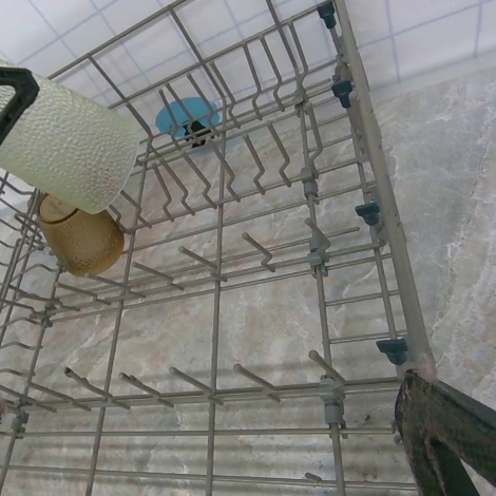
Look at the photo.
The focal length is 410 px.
To grasp the dish rack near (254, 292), the jaws have to slide right.
Along the gripper's pointing direction, the dish rack lies ahead of the fingertips by 25.2 cm.
